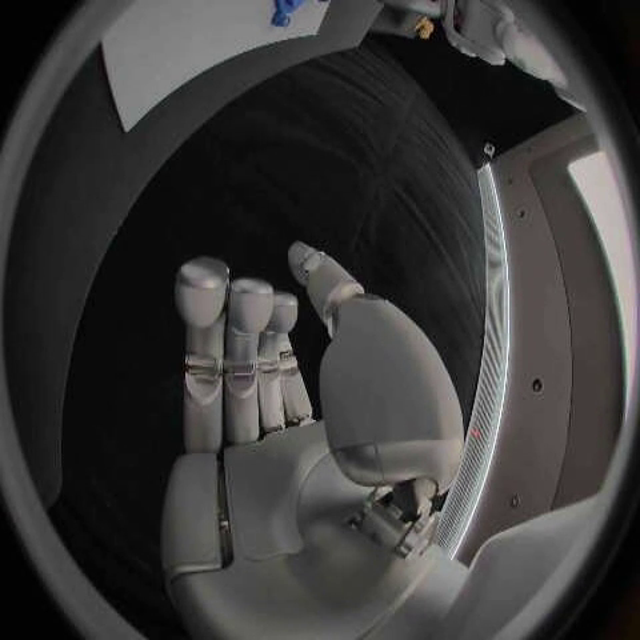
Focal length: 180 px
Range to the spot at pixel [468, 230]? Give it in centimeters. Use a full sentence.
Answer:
The spot at pixel [468, 230] has a depth from the camera of 125.6 centimeters.
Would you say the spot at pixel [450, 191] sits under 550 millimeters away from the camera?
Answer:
No
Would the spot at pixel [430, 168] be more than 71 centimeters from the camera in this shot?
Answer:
Yes
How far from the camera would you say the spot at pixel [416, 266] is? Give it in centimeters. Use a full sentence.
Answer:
The estimated depth of the spot at pixel [416, 266] from the camera is 91.7 centimeters.
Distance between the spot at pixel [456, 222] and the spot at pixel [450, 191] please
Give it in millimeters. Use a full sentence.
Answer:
The estimated distance from the spot at pixel [450, 191] to the spot at pixel [456, 222] is 226 millimeters.
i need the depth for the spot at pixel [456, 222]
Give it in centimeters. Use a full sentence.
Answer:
The estimated depth of the spot at pixel [456, 222] from the camera is 114.9 centimeters.
